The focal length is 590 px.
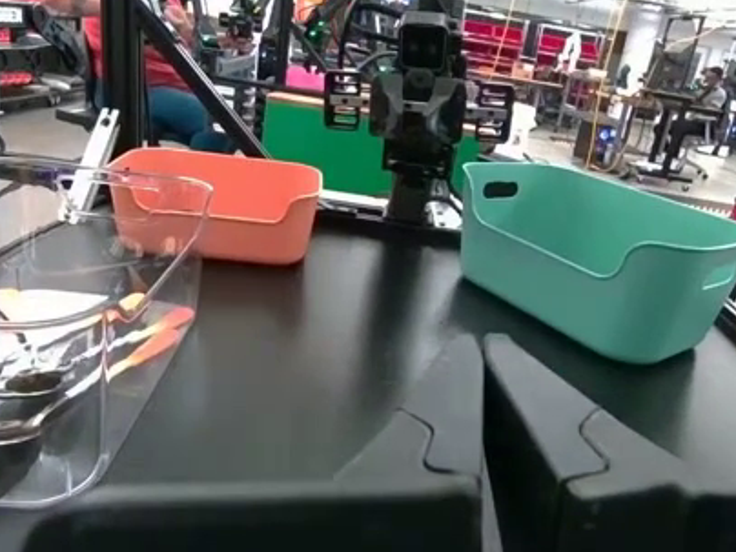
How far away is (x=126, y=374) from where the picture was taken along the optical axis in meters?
0.391

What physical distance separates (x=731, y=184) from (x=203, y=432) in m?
4.469

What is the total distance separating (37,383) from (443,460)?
35.5cm

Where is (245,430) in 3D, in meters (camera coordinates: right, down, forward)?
(-0.071, 0.090, 0.350)

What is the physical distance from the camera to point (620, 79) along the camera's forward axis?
4281 millimetres

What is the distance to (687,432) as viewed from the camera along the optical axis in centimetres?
40.1

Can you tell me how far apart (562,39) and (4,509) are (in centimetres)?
460.0

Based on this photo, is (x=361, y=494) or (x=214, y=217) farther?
(x=214, y=217)

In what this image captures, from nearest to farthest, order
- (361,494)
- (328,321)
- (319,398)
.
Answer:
(361,494), (319,398), (328,321)

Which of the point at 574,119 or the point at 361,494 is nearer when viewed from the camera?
the point at 361,494

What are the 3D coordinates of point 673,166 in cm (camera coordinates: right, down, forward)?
(227.7, -81.6, 418.4)

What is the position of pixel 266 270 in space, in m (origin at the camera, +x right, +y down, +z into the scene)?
(-0.097, -0.005, 0.587)

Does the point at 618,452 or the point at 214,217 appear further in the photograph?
the point at 214,217

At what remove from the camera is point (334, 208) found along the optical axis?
2.541ft

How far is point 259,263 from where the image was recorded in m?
0.609

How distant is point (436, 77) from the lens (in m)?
0.561

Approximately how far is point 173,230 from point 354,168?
3.970 ft

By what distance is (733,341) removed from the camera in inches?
22.80

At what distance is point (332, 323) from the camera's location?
19.42 inches

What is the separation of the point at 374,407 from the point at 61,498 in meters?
0.179

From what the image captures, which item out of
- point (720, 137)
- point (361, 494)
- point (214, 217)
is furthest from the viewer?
point (720, 137)

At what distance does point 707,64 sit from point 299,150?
12.504 feet

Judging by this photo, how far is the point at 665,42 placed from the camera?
4080mm
